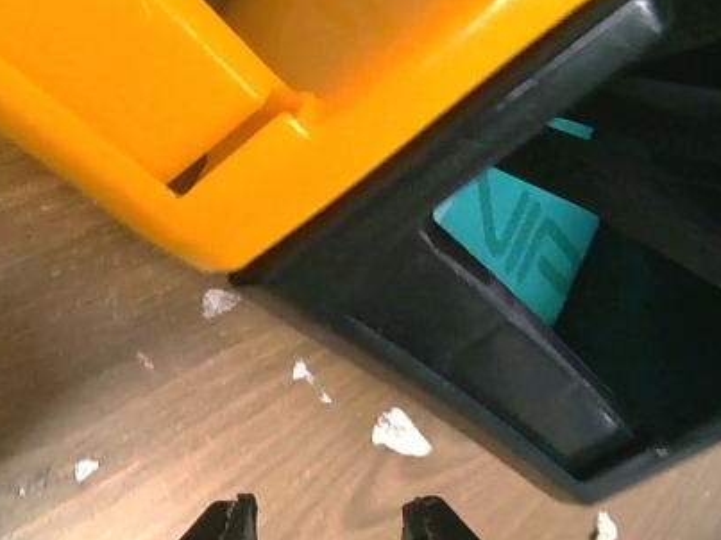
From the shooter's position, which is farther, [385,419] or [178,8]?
[385,419]

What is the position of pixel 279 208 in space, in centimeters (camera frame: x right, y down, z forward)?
(-1.0, -0.7, 8.5)

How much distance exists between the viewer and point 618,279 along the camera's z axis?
18.6 centimetres

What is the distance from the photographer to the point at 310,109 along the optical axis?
0.257 feet

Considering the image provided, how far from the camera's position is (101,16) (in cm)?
7.1

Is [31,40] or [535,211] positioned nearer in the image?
[31,40]

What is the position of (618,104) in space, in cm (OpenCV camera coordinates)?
(4.9, -3.2, 13.8)

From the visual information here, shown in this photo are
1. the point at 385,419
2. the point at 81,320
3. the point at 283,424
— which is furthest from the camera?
the point at 385,419

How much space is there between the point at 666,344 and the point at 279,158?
12.4 cm

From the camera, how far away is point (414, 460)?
175 mm

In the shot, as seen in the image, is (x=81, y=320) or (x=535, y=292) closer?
(x=81, y=320)

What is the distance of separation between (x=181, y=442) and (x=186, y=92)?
0.242ft

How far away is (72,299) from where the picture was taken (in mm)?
114

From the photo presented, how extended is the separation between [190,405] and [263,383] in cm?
1.7

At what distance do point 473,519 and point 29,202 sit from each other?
14.3 cm

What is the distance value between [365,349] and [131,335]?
1.73 inches

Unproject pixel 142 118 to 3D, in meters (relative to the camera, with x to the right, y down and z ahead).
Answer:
(-0.025, -0.017, 0.079)

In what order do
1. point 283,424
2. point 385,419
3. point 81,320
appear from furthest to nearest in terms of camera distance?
point 385,419 → point 283,424 → point 81,320

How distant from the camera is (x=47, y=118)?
0.08m

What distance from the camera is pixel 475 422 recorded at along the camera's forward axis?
0.421 feet

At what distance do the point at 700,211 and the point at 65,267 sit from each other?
0.359ft

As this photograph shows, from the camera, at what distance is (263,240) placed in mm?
88

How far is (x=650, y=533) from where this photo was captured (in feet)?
0.91
